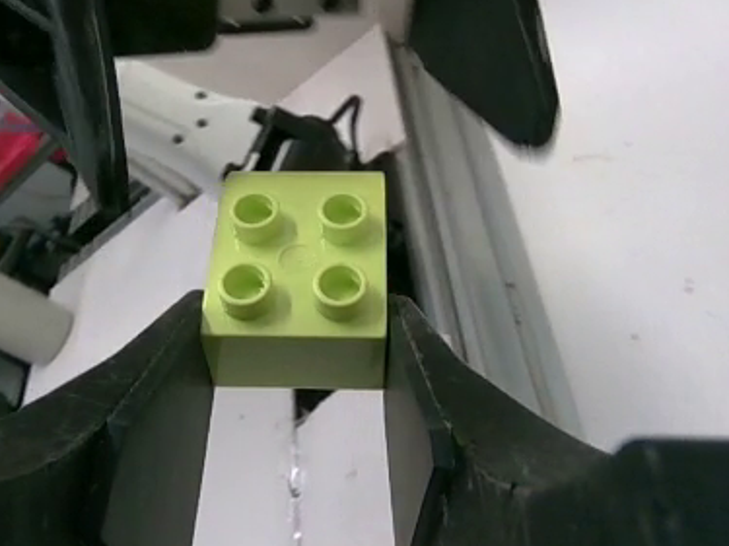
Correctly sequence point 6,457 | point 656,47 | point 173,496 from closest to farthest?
1. point 6,457
2. point 173,496
3. point 656,47

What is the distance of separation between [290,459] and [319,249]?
0.460 metres

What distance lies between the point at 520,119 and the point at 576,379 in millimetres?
312

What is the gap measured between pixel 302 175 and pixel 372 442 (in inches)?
15.60

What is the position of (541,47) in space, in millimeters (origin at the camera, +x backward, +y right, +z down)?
(-159, 37, -48)

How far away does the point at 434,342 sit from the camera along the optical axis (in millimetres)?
116

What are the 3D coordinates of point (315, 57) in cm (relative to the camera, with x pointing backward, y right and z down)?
(-80.2, -5.2, -23.1)

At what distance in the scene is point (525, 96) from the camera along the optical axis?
162 millimetres

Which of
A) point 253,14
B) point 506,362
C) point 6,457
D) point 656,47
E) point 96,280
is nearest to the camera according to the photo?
point 6,457

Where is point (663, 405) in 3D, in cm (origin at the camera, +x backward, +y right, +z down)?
(-40.6, 15.4, 6.7)

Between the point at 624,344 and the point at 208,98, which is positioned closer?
the point at 624,344

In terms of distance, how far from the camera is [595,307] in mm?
461

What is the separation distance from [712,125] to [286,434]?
1.200ft

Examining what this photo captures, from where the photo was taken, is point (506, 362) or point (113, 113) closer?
point (113, 113)

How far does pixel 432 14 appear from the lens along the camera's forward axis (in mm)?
194

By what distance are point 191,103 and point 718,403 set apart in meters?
0.357

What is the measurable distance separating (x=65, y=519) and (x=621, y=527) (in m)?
0.049

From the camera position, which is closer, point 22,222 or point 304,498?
point 304,498

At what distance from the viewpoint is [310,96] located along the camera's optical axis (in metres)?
0.802

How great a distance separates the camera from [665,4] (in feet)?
1.758

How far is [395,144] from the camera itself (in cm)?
66.0

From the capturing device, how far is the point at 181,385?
0.368 ft

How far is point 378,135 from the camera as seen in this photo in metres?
0.686
